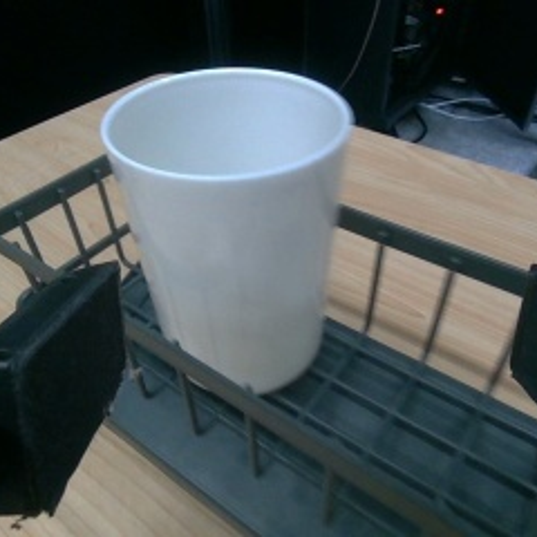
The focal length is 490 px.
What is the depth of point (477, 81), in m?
1.755
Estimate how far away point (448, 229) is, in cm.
34.3
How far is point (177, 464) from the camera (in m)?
0.181
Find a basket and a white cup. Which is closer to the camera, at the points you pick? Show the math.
Basket: at (421, 379), depth ≈ 19.9 cm
White cup: at (229, 211), depth ≈ 12.6 cm
Depths: 12.6 < 19.9
Answer: white cup
